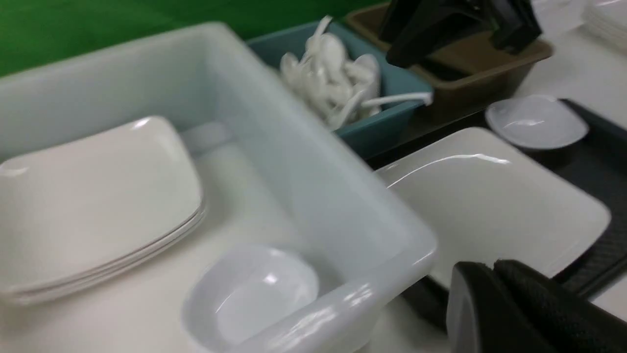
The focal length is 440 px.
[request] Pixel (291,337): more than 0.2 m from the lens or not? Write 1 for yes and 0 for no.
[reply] 1
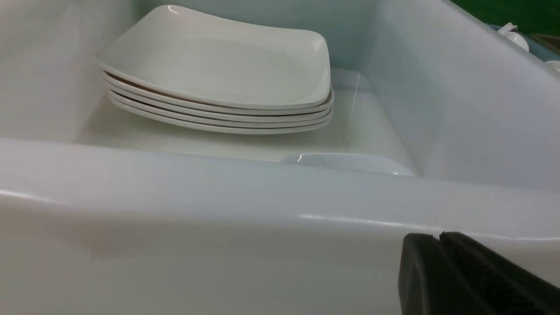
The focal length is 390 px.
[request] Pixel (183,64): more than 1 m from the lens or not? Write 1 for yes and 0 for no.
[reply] 0
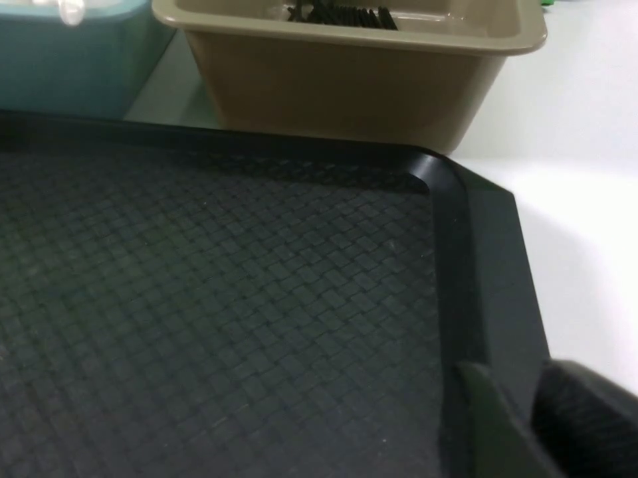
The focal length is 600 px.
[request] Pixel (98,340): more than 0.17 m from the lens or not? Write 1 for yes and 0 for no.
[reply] 1
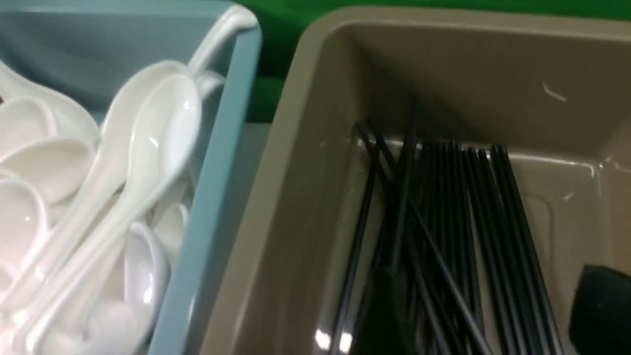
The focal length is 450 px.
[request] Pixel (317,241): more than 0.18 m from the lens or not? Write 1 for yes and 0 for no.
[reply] 1
